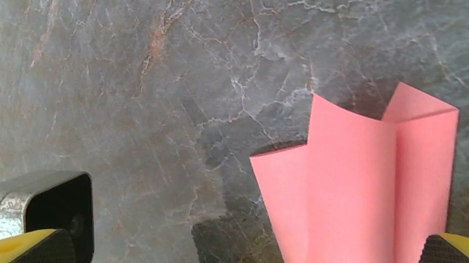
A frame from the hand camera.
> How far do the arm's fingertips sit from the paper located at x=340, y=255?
approximately 3.5 cm
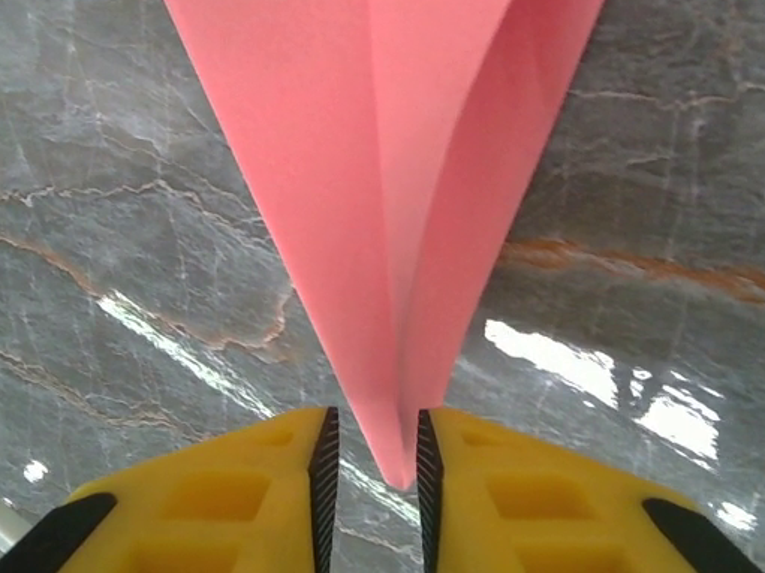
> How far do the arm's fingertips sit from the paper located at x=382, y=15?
approximately 6.9 cm
